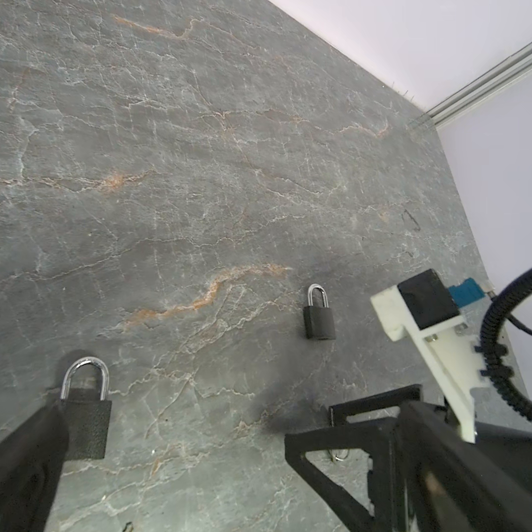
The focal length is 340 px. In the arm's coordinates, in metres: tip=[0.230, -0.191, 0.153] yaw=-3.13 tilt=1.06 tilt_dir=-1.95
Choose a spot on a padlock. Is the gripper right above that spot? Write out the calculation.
Padlock: pixel (89, 422)
Spot straight below the gripper: (92, 424)
Error right in the image ≈ -0.002 m
Error up in the image ≈ 0.001 m
Image right, in the arm's axes = (cos(yaw), sin(yaw)) = (cos(-3.13), sin(-3.13)) = (-1.000, -0.012)
Image up, in the arm's axes = (-sin(yaw), cos(yaw)) = (0.012, -1.000)
Move = error right × image right + error up × image up = -0.002 × (-1.000, -0.012) + 0.001 × (0.012, -1.000) = (0.002, -0.001) m
Goal = tip + move = (0.230, -0.191) + (0.002, -0.001) = (0.232, -0.192) m
Length of the move = √(0.002² + (-0.001)²) = 0.002 m
Lined up (within 0.02 m)? 0.002 < 0.02, so yes
